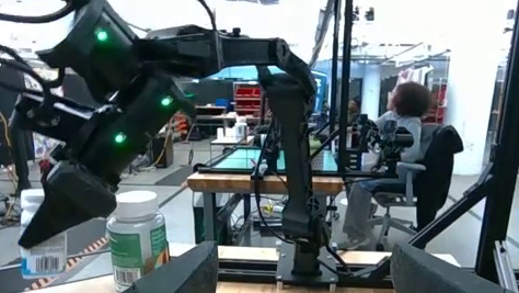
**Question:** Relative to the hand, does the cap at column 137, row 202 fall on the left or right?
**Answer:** Left.

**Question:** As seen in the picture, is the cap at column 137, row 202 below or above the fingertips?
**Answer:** Above.

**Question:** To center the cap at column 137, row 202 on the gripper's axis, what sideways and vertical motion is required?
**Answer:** Left: 0.163 metres, then down: 0.078 metres.

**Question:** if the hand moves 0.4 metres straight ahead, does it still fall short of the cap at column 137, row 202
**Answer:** No.

